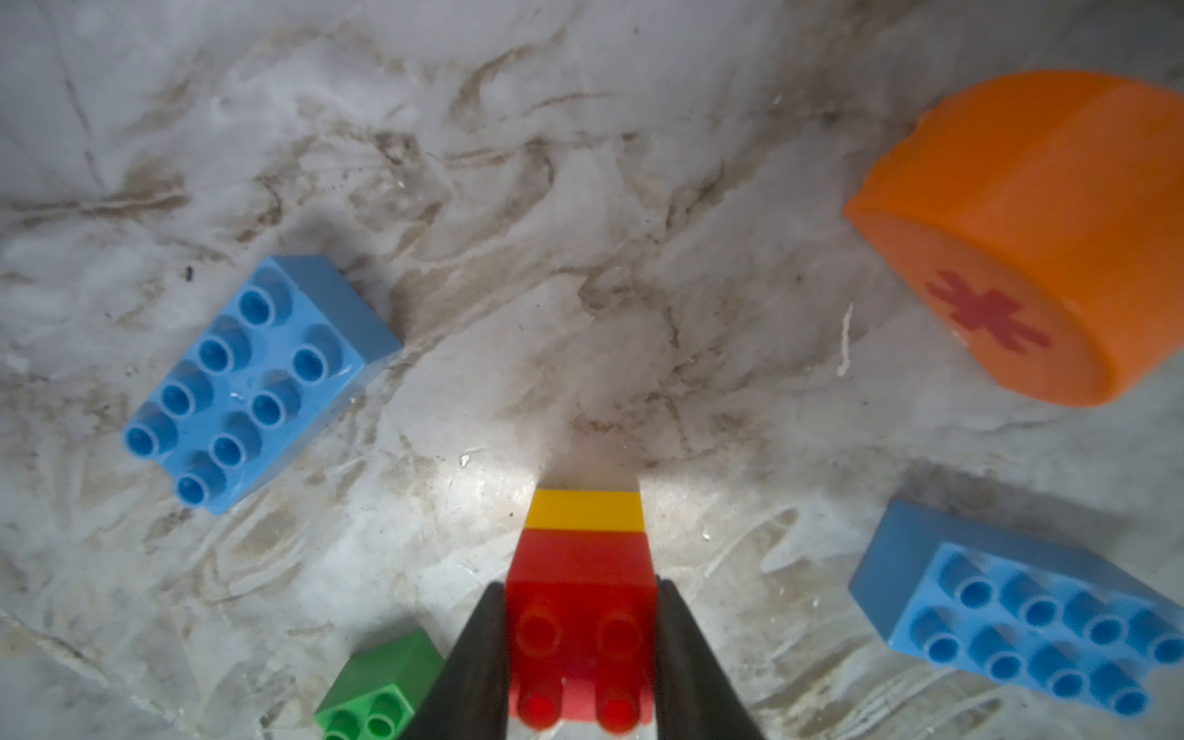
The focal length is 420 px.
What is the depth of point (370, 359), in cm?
10.2
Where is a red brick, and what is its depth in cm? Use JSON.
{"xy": [580, 614], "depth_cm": 8.6}
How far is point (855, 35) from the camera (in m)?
0.09
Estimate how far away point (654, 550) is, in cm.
12.8
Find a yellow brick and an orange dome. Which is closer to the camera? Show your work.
Yellow brick: at (584, 511), depth ≈ 11.2 cm
Orange dome: at (1026, 256), depth ≈ 7.1 cm
Depths: 7.1 < 11.2
Answer: orange dome
